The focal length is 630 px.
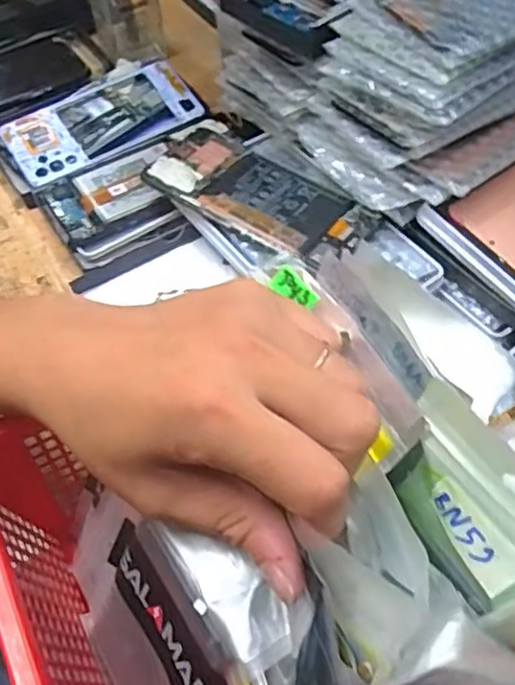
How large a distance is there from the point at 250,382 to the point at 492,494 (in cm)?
9.1

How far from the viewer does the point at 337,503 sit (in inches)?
7.79

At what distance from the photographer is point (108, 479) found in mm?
231

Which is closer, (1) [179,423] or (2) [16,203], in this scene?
(1) [179,423]

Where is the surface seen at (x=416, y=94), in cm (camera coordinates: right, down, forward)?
(8.6, -13.6, 36.1)

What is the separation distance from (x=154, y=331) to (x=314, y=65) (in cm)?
25.9

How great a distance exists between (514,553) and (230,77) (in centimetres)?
39.9

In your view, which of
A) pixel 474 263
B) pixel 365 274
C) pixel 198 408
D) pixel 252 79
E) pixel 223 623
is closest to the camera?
pixel 198 408

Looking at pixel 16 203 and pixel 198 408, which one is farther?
pixel 16 203

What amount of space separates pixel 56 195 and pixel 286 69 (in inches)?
7.46

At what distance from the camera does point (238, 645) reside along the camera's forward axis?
0.218 meters

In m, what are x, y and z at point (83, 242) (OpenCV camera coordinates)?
(-0.125, -0.071, 0.448)

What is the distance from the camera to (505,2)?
1.193 ft

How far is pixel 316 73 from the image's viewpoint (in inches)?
16.39

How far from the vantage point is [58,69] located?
22.01 inches

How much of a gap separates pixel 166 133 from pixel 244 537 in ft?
1.272

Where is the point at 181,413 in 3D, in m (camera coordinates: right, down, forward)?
(-0.025, 0.023, 0.201)

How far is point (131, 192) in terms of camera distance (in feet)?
1.542

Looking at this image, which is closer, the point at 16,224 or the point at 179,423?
the point at 179,423

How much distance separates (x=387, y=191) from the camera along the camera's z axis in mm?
404

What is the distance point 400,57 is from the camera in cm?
36.9

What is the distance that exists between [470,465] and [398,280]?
0.091 meters

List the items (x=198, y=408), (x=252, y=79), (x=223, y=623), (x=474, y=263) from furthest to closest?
(x=252, y=79)
(x=474, y=263)
(x=223, y=623)
(x=198, y=408)
